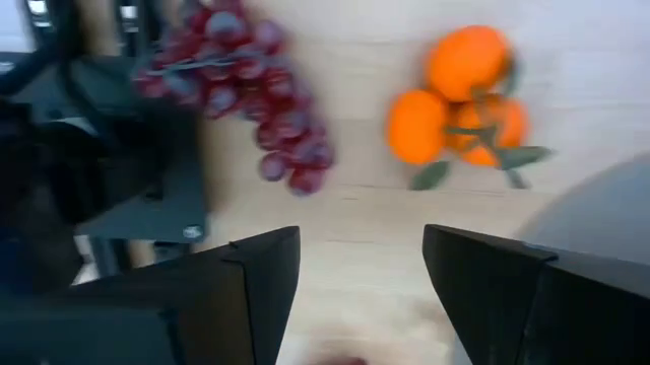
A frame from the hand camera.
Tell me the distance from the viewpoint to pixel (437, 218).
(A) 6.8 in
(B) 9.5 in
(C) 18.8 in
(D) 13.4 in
B
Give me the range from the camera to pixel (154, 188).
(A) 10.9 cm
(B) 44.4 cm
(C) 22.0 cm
C
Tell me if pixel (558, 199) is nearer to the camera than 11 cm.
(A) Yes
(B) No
B
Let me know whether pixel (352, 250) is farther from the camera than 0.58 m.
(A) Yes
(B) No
B
